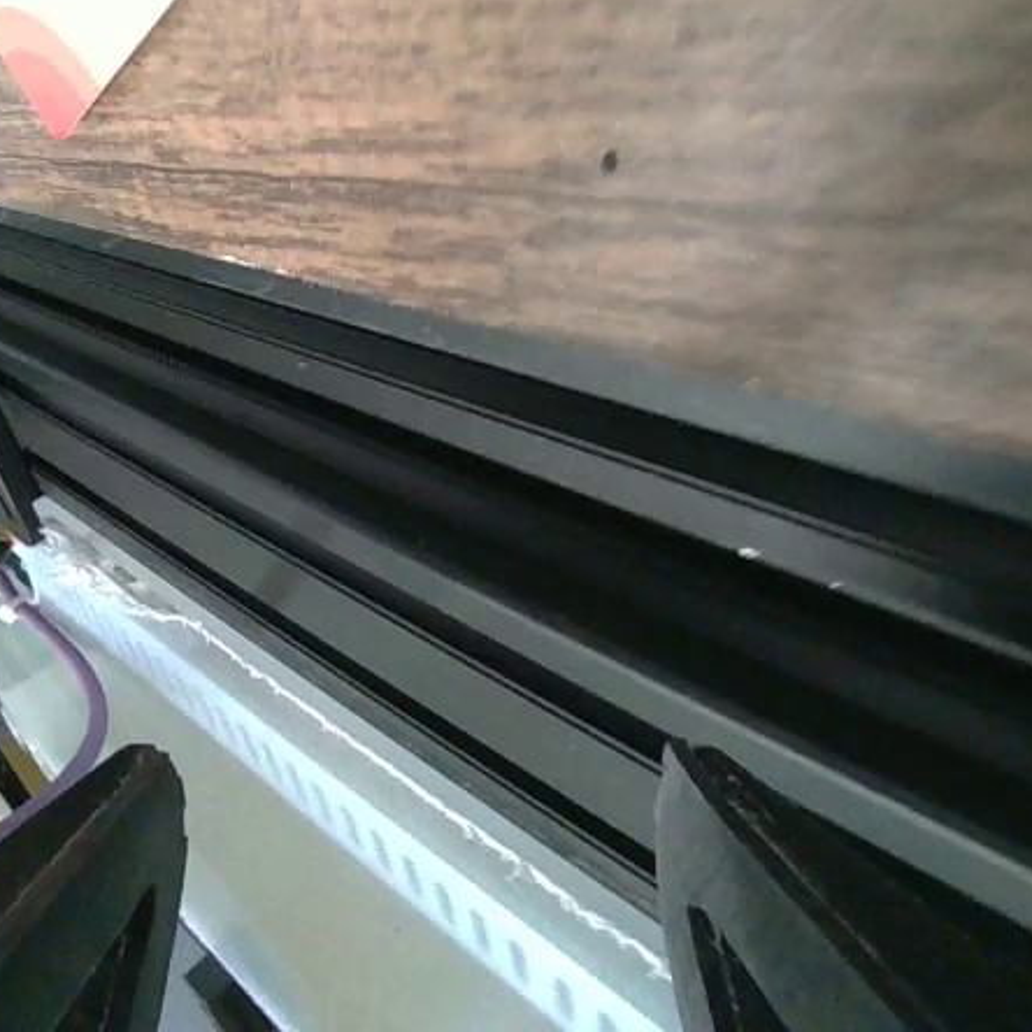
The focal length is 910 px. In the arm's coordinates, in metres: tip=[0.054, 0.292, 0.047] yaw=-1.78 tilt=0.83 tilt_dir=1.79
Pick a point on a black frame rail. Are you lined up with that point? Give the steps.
Black frame rail: at (547, 556)
Spot straight below the gripper: (670, 564)
Offset right in the image ≈ -0.017 m
Offset up in the image ≈ -0.009 m
Image right, in the arm's axes = (cos(yaw), sin(yaw)) = (cos(-1.78), sin(-1.78)) = (-0.208, -0.978)
Image up, in the arm's axes = (-sin(yaw), cos(yaw)) = (0.978, -0.208)
Move = offset right × image right + offset up × image up = -0.017 × (-0.208, -0.978) + (-0.009) × (0.978, -0.208) = (-0.005, 0.018) m
Target = tip + move = (0.054, 0.292) + (-0.005, 0.018) = (0.049, 0.310) m
Distance to move = √((-0.005)² + 0.018²) = 0.019 m
Lined up (within 0.02 m)? 0.019 < 0.02, so yes
